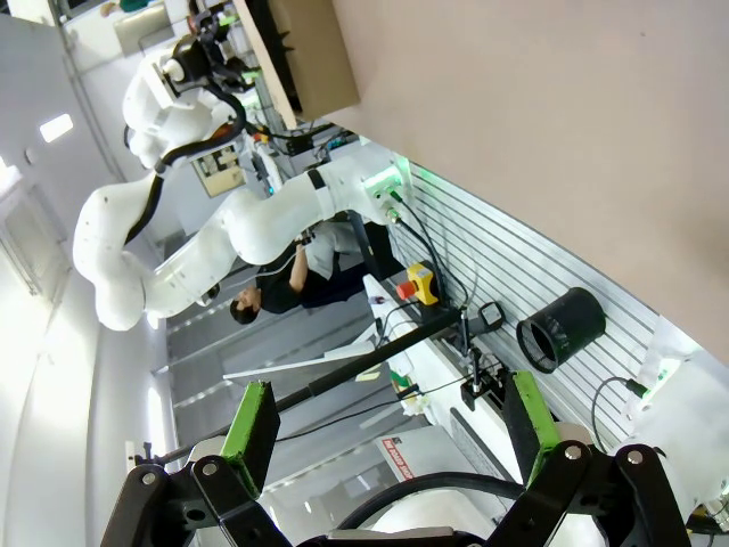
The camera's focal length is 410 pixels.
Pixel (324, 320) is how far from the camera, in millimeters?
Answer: 3981 millimeters
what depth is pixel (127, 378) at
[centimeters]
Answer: 313.3 centimeters
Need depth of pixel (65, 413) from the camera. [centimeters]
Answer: 208.5 centimeters
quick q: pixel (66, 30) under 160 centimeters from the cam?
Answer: No
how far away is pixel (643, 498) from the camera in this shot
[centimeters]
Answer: 6.9 centimeters
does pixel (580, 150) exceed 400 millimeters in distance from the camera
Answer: No
